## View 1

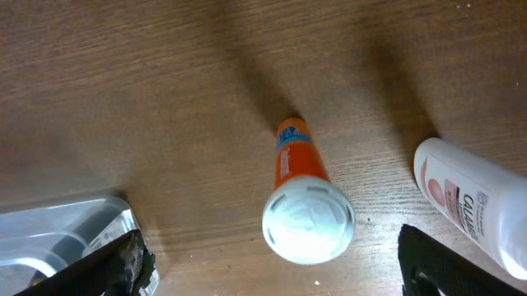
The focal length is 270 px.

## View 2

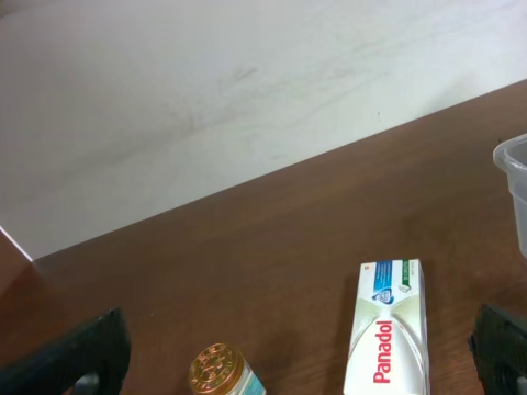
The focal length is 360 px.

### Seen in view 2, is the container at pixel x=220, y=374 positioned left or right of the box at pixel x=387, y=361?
left

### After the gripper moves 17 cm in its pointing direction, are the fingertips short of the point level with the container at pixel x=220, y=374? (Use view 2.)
nope

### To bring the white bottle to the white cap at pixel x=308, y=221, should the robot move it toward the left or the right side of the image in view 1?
left

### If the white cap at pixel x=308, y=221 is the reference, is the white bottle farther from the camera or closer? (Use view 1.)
farther

